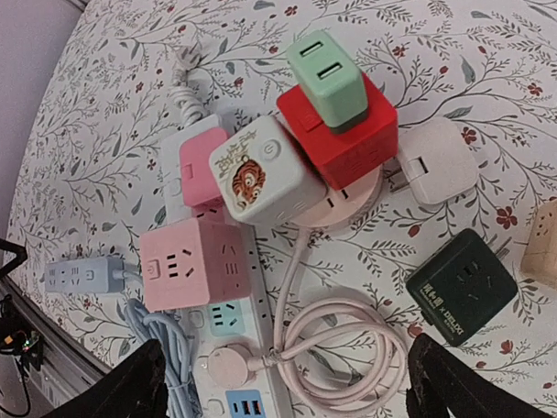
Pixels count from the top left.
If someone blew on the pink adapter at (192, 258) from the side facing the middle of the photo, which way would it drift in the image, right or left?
Left

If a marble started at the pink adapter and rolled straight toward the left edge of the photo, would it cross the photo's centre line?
No

